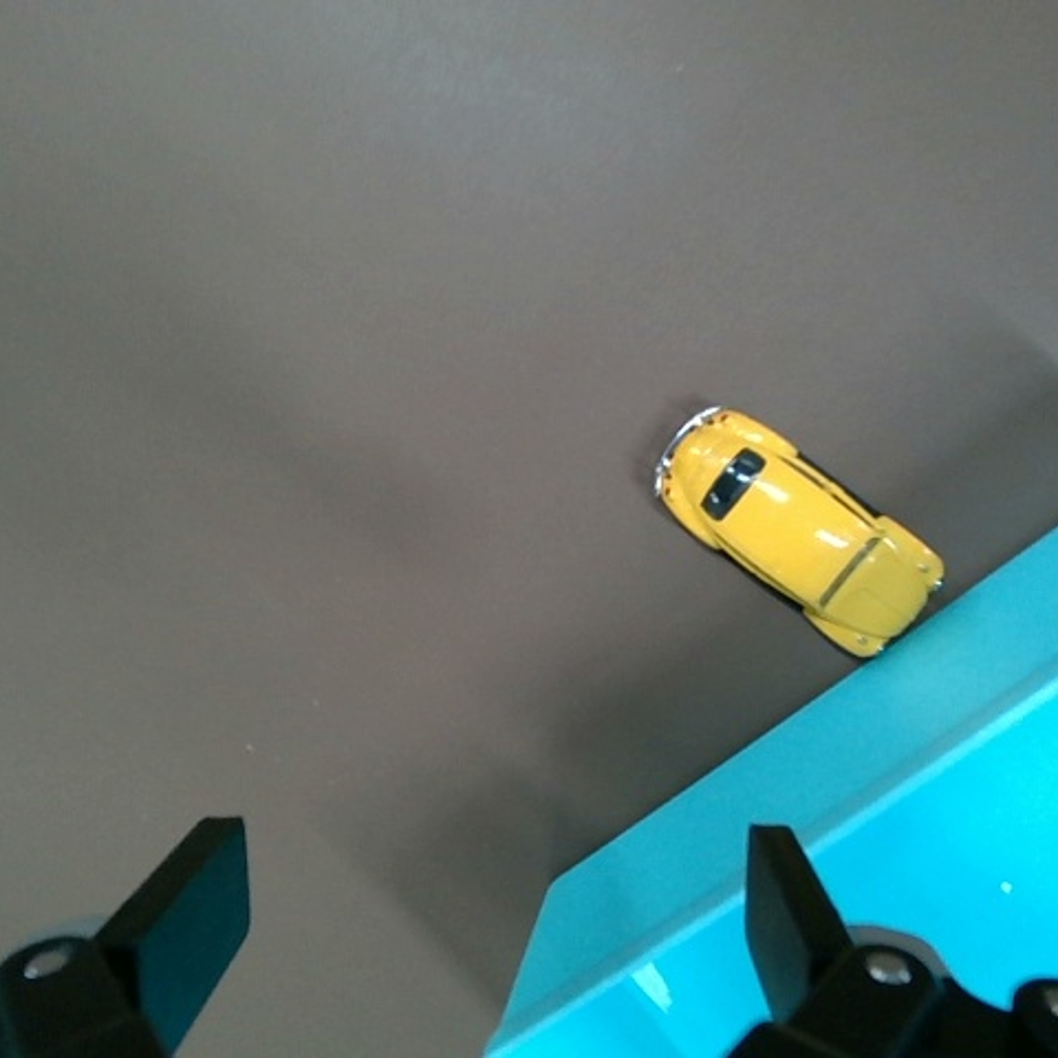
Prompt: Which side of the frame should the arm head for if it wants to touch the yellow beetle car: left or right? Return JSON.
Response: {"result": "right"}

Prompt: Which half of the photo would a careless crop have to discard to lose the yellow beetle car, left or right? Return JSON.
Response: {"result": "right"}

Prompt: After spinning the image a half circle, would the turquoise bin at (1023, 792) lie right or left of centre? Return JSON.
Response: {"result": "left"}

